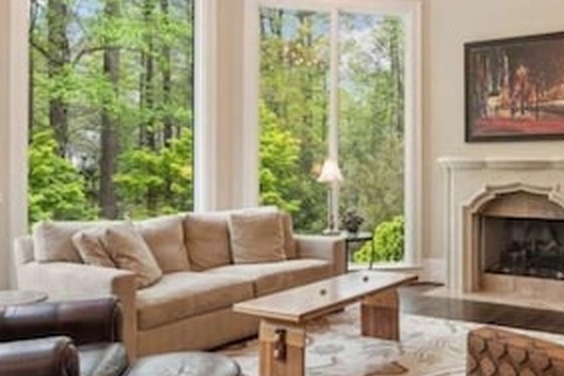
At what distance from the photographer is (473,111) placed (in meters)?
6.68

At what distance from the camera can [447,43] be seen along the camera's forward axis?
688 cm

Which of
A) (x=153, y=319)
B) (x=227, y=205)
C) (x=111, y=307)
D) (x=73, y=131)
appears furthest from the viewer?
(x=227, y=205)

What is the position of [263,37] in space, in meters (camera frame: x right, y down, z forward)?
(-0.17, -1.60, 6.88)

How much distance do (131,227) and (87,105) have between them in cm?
133

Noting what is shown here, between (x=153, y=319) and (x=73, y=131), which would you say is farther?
(x=73, y=131)

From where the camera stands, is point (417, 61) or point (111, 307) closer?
point (111, 307)

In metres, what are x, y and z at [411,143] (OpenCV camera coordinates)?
(1.46, -0.51, 7.05)

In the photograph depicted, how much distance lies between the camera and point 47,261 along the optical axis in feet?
15.1

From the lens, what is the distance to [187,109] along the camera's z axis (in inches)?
256

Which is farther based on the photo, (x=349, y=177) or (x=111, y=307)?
(x=349, y=177)

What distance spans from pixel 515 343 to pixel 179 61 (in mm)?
4886

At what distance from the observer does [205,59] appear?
6.50 m

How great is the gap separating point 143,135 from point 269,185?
1422mm

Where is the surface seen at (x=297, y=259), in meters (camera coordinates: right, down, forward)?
(0.16, 0.63, 5.85)

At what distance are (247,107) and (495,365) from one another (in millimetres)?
4775

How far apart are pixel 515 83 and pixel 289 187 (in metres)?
2.63

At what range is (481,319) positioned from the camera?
5381 mm

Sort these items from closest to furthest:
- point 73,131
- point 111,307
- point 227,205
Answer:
point 111,307 < point 73,131 < point 227,205

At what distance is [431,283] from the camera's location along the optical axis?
7.00m

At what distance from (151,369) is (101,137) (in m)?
3.19

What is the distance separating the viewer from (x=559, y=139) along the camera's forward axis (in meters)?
6.07

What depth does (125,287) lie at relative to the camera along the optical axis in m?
4.19
